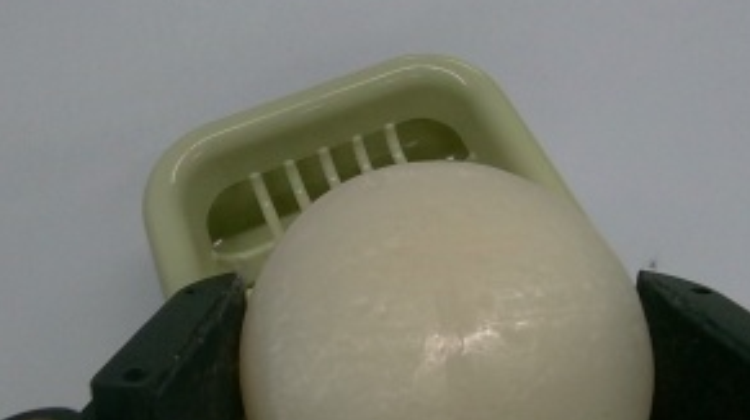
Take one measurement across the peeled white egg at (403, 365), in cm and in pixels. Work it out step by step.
Real size ≈ 6.0 cm
Edge pixels: (243, 365), (650, 365)
Size in pixels = 650 − 243 = 407 px
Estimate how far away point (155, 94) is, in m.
0.17
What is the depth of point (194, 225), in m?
0.12
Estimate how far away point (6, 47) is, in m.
0.18
